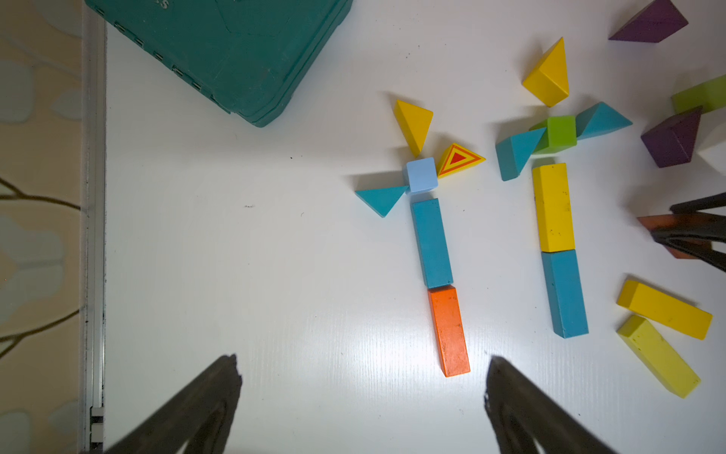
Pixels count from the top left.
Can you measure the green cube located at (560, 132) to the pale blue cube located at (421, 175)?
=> roughly 6.0 in
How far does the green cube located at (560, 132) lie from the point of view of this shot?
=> roughly 10.4 in
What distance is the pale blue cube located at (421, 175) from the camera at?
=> roughly 10.4 in
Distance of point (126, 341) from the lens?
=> roughly 11.5 in
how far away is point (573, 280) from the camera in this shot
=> roughly 11.1 in
